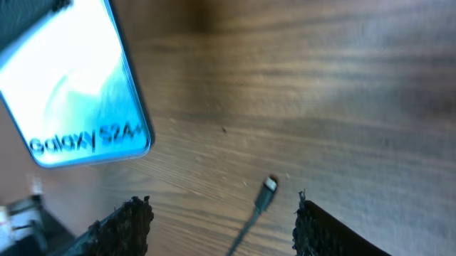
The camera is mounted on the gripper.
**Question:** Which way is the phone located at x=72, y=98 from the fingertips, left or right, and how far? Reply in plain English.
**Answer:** The TCP must translate sideways to align with the phone located at x=72, y=98, by 0.080m to the left.

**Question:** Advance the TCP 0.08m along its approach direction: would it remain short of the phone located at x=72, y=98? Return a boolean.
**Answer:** False

